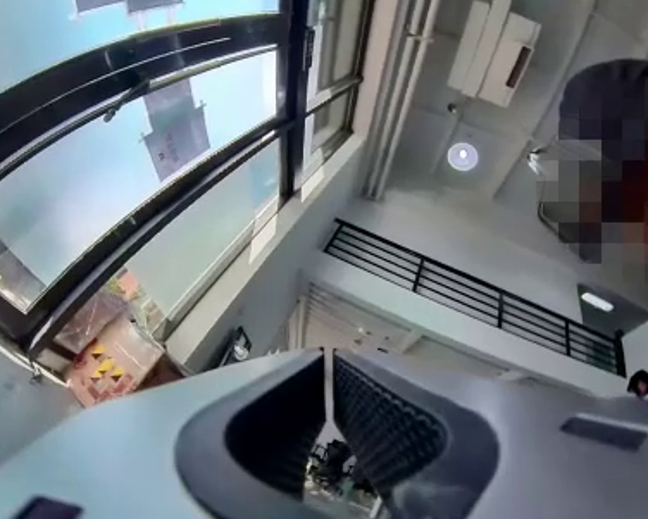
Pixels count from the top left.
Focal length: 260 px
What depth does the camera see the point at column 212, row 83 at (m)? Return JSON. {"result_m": 1.27}
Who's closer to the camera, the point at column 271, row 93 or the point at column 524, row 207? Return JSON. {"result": "point at column 271, row 93"}
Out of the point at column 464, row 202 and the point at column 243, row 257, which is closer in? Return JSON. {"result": "point at column 243, row 257"}
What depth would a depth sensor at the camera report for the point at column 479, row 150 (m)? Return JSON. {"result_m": 4.37}
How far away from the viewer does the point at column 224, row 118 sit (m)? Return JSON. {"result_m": 1.51}
